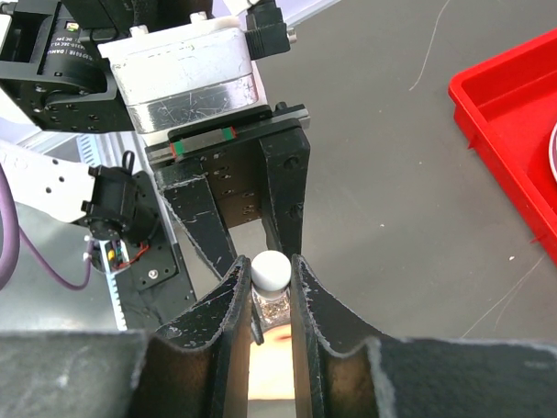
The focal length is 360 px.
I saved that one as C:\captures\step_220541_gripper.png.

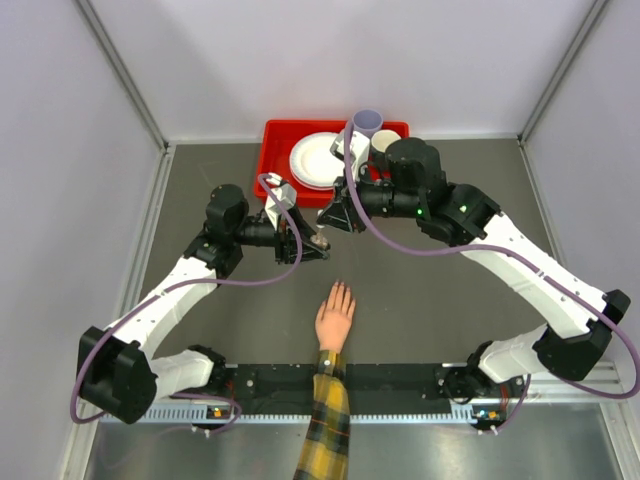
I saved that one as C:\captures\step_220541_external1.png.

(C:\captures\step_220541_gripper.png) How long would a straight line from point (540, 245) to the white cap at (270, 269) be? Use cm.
44.5 centimeters
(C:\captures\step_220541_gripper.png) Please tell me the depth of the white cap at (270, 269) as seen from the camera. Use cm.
13.3 centimeters
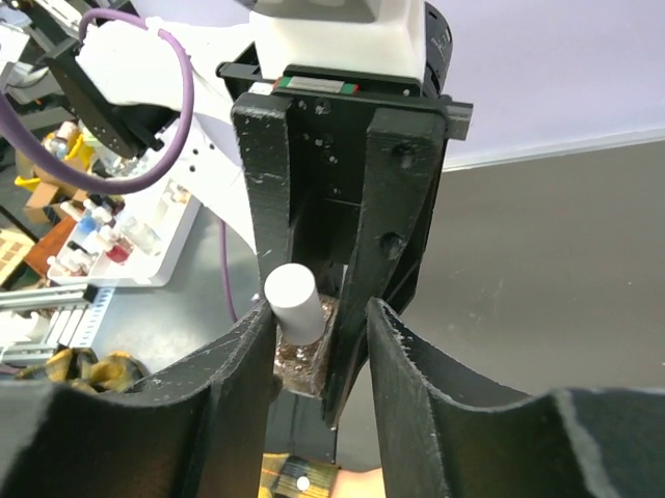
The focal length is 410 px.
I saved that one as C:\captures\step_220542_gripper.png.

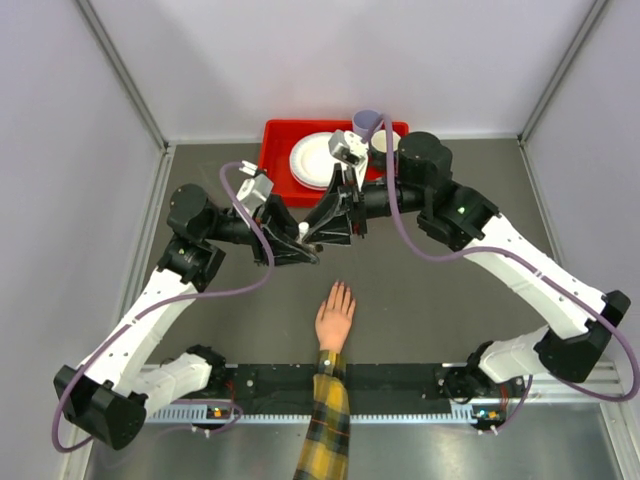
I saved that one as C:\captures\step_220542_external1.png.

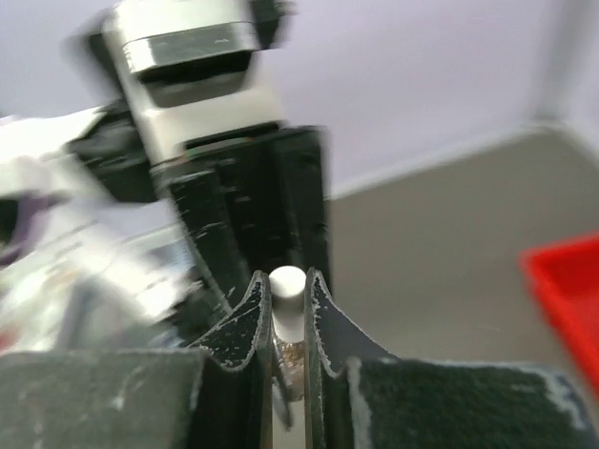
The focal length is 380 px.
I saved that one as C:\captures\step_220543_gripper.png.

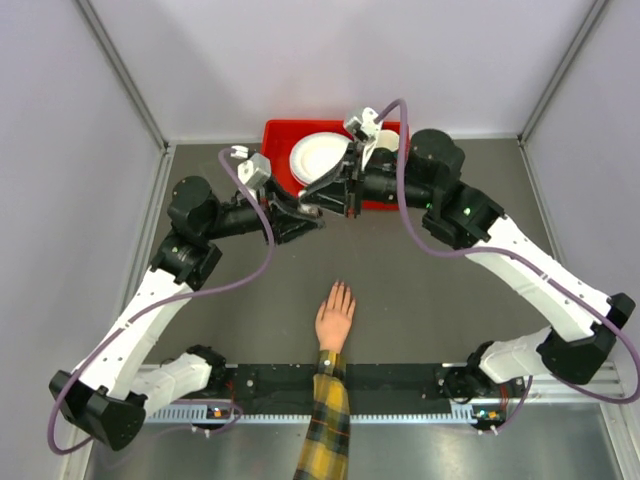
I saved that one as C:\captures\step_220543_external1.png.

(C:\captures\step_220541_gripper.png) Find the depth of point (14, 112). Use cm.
23.5 centimeters
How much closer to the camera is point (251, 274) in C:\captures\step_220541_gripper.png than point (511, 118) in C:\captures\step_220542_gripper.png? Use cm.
56.3 centimeters
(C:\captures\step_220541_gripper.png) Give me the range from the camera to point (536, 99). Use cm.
49.4 centimeters
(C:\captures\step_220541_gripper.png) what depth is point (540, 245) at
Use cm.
43.5 centimeters
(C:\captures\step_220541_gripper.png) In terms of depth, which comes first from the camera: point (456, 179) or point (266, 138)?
point (266, 138)
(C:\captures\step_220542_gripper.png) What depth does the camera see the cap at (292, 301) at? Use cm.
12.5 centimeters
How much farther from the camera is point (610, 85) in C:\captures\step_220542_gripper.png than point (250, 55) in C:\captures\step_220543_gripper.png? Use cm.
48.5 centimeters
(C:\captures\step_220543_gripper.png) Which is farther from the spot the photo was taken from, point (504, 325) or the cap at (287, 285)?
point (504, 325)
